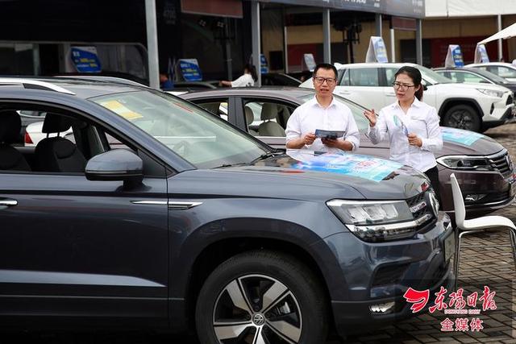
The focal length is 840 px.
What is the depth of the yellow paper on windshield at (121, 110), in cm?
473.8
